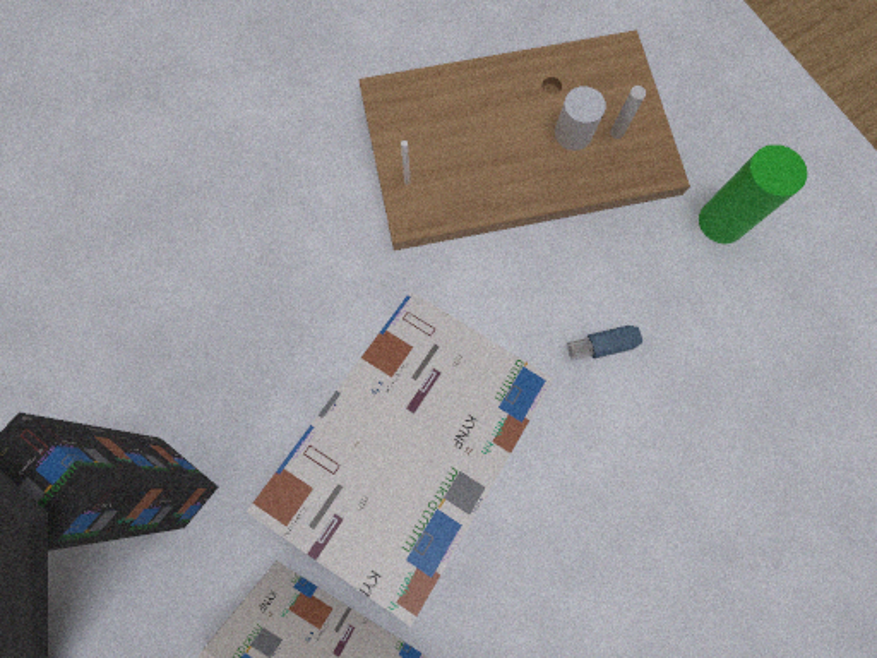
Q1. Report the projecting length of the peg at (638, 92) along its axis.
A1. 48 mm

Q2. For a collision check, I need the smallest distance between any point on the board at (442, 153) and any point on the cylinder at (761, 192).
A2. 17 mm

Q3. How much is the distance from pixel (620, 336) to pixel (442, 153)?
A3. 180 mm

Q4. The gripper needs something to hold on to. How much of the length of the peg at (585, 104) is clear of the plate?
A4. 35 mm

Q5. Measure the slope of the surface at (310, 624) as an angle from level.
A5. 54 degrees

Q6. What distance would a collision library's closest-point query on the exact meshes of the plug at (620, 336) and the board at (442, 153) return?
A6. 88 mm

